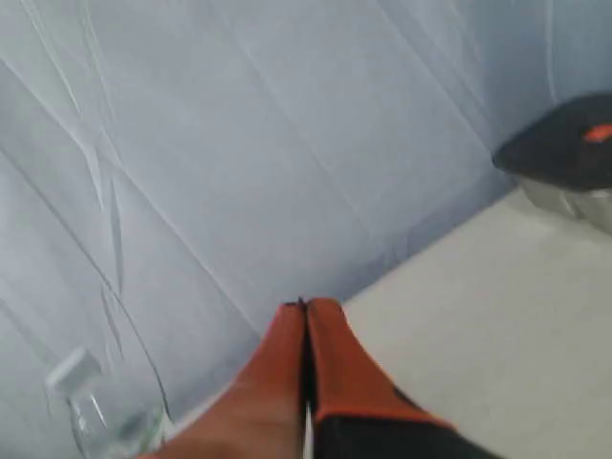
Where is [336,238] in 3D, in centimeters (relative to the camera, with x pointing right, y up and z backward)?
(4.8, -4.4, -72.5)

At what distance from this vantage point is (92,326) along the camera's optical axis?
713mm

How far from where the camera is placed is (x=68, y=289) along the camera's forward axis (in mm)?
696

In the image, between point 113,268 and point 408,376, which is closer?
point 408,376

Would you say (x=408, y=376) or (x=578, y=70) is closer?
(x=408, y=376)

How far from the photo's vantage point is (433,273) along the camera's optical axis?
63.4 cm

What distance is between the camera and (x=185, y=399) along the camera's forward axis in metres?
0.761

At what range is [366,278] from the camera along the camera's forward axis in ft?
2.453

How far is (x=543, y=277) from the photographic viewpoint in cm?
49.7

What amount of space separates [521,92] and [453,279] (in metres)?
0.312

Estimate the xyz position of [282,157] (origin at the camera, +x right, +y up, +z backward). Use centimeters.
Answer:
(-3.2, 7.7, -68.5)

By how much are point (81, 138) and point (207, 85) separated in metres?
0.185

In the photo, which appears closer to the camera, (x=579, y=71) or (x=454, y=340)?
(x=454, y=340)

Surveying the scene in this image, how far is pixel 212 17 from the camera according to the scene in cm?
62.6

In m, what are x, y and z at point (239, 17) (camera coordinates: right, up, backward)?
(-0.087, 0.257, -0.631)

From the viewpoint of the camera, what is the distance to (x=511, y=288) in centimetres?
51.3

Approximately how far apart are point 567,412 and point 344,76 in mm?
484

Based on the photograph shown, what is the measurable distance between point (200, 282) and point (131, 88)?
0.966 feet

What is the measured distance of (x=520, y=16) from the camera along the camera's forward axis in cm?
67.7

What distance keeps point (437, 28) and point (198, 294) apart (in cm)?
52.2

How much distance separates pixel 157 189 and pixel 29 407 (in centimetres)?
40.3
